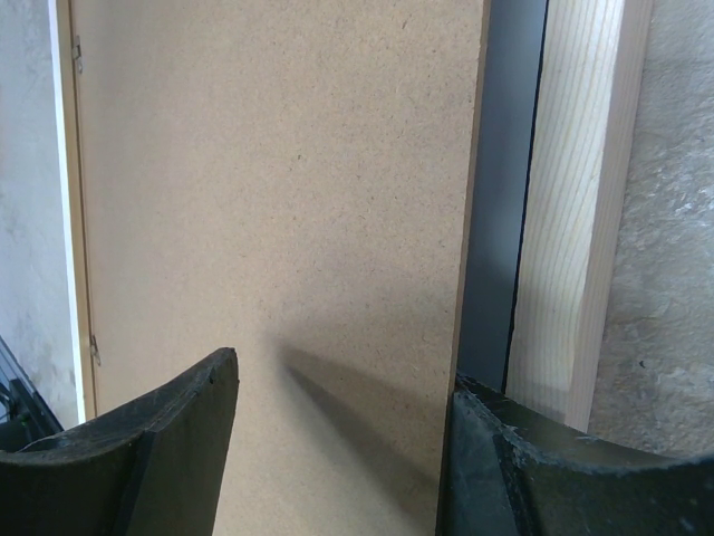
Range to point [353, 326]? (in mm) Roughly is fine. Answer: 140 millimetres.
distance camera point [235, 118]
(in mm) Roughly is fine. Answer: 176 millimetres.
depth from camera for point [519, 237]
(in mm) Roughly is fine. Answer: 131 millimetres.
Which one is farther, camera-wise: point [262, 140] or point [425, 137]? Answer: Point [262, 140].
Say the depth of point [629, 393]. (in mm) Roughly is fine. Answer: 120 millimetres.
Work out how far point [262, 140] is from point [235, 118]. (in mm) Roughly is fine. Answer: 20 millimetres.
